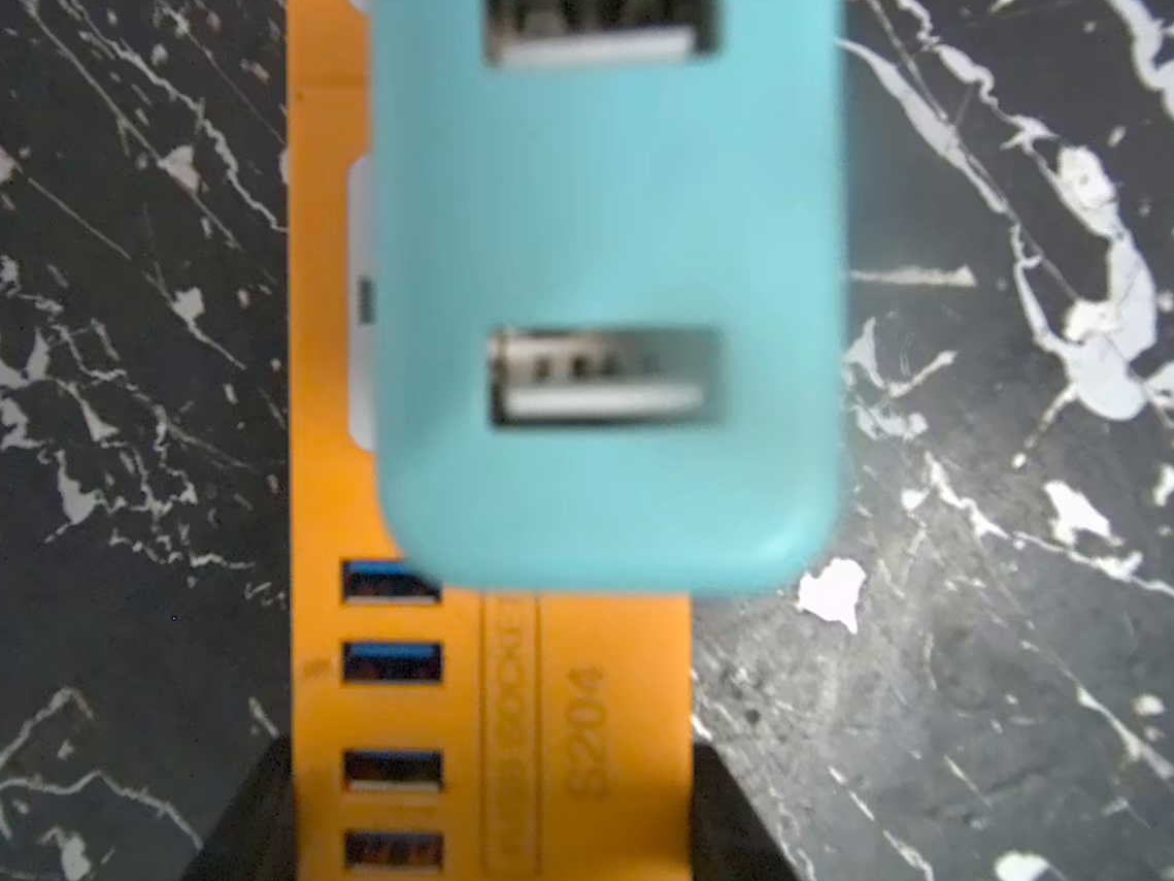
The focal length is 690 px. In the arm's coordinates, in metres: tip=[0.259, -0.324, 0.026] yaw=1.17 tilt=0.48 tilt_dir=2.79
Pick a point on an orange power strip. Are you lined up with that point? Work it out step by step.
Orange power strip: at (603, 818)
Where the gripper would land: (500, 788)
Gap right in the picture ≈ 0.013 m
Gap up in the picture ≈ 0.006 m (measured in the arm's xy plane; from this camera angle, the point appears below the landing spot)
Picture right, in the arm's axes = (cos(yaw), sin(yaw)) = (cos(1.17), sin(1.17)) = (0.390, 0.921)
Picture up, in the arm's axes = (-sin(yaw), cos(yaw)) = (-0.921, 0.390)
Move = gap right × picture right + gap up × picture up = 0.013 × (0.390, 0.921) + 0.006 × (-0.921, 0.390) = (0.000, 0.014) m
New position = tip + move = (0.259, -0.324) + (0.000, 0.014) = (0.259, -0.310) m
Distance to move = √(0.000² + 0.014²) = 0.014 m
Lined up (within 0.02 m)? 0.014 < 0.02, so yes
